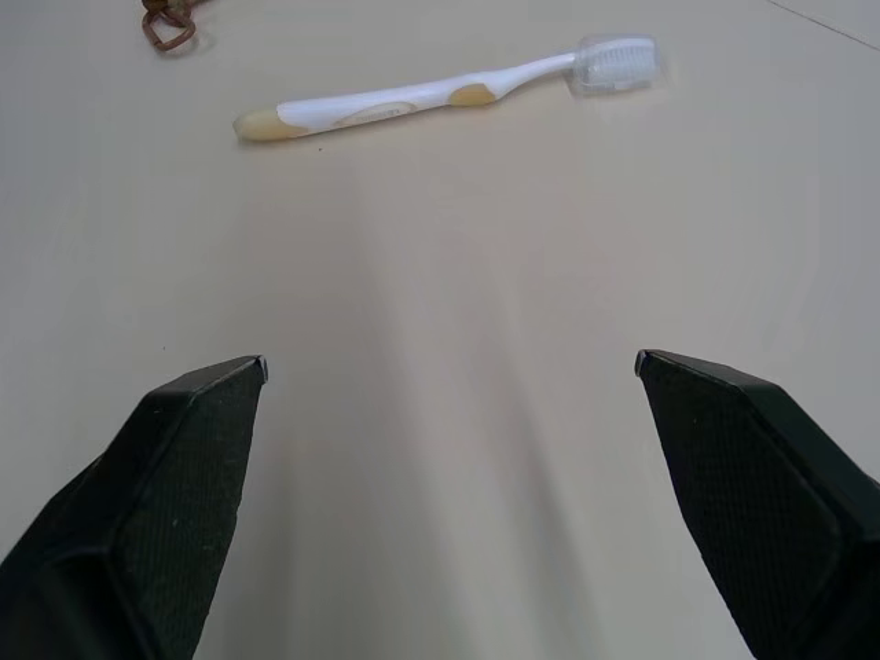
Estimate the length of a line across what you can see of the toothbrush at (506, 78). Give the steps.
Real size ≈ 19.3 cm
Edges: (239, 117), (656, 57)
Apparent size = √((656 - 239)² + (117 - 57)²) = 421 px
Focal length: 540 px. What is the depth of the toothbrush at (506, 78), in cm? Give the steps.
Depth = focal length × real size / apparent size = 540 × 19.3 / 421 = 24.8 cm
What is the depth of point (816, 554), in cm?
5.9
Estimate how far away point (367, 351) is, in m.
0.187
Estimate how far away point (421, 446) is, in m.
0.169
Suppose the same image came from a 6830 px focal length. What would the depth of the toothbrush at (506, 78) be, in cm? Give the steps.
Depth = focal length × real size / apparent size = 6830 × 19.3 / 421 = 313.1 cm
